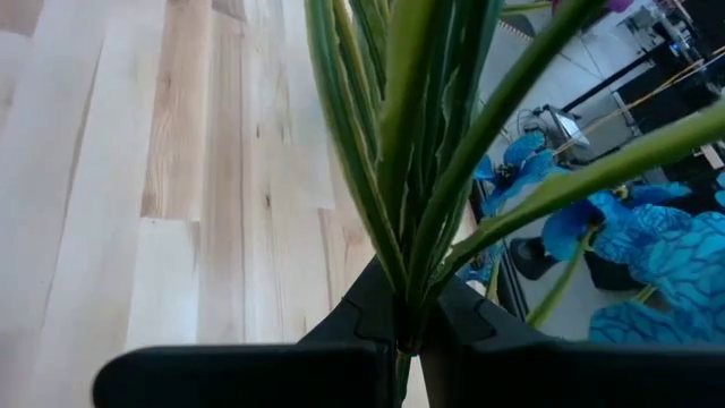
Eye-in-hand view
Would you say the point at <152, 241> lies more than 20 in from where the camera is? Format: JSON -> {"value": false}
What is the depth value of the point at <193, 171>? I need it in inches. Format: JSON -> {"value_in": 12.4}
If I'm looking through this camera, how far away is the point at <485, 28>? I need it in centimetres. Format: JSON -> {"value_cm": 7.1}
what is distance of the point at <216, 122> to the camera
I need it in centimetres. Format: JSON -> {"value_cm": 34.8}
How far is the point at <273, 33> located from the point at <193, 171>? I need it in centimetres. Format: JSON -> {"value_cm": 22.9}
